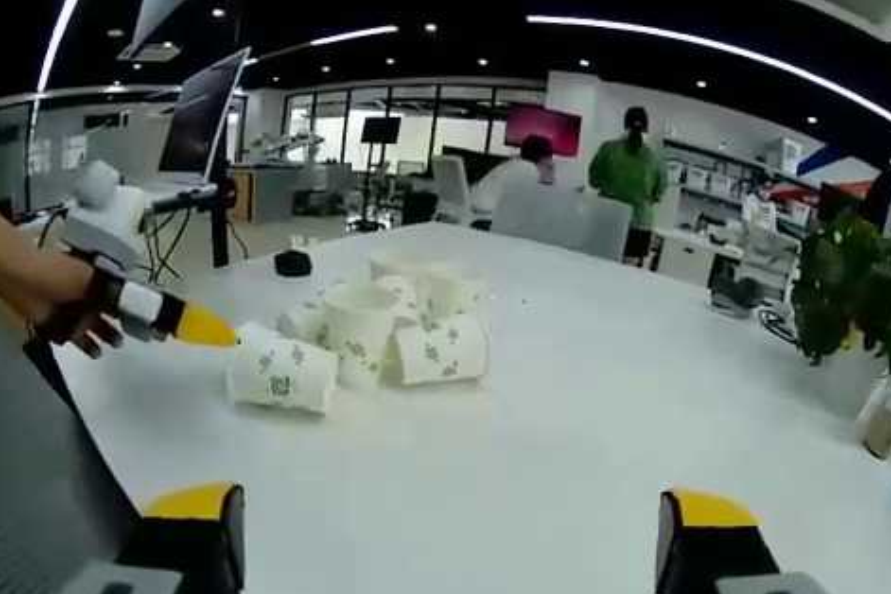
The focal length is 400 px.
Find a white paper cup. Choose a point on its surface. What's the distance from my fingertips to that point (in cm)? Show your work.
Where the fingertips would meet: at (480, 465), depth ≈ 12.8 cm
White paper cup: at (356, 316), depth ≈ 34.0 cm
Forward = object depth - fingertip depth = 34.0 - 12.8 = 21.2 cm
Right of the fingertips ≈ -9.0 cm
Down from the fingertips ≈ -4.3 cm
Straight-line distance = √(forward² + right² + down²) = √(21.2² + (-9.0)² + (-4.3)²) = 23.4 cm
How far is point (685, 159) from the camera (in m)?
4.200
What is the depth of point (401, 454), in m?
0.292
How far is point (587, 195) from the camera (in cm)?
118.6
